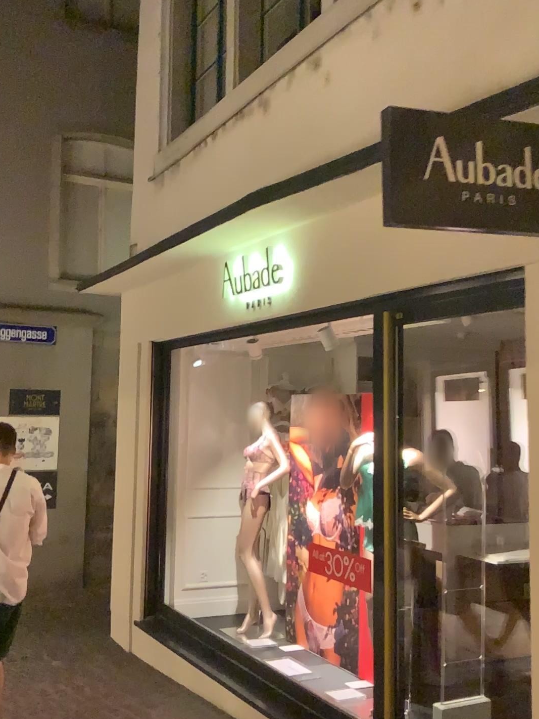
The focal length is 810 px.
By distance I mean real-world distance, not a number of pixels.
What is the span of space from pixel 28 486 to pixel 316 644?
1845 millimetres

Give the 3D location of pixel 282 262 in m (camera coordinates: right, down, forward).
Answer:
(0.08, -0.56, 4.63)

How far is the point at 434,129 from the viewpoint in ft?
8.40

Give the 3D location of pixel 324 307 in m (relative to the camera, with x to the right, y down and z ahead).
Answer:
(0.29, -0.27, 4.22)

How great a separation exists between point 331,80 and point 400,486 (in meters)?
2.13

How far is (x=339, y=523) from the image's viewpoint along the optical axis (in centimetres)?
461

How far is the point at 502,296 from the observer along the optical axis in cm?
337

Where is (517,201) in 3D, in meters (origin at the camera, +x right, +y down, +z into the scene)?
(0.80, -0.51, 2.63)

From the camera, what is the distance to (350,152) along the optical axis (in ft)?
12.7

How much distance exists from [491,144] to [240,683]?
362cm

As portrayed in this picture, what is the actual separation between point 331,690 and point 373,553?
0.85 m

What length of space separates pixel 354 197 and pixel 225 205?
102cm

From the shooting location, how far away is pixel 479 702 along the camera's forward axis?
416cm

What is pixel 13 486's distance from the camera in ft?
14.2

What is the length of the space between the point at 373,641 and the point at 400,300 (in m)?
1.61

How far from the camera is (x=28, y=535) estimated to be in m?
4.40

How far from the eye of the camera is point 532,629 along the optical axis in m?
2.87

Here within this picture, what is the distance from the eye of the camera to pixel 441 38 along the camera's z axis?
3.44 m
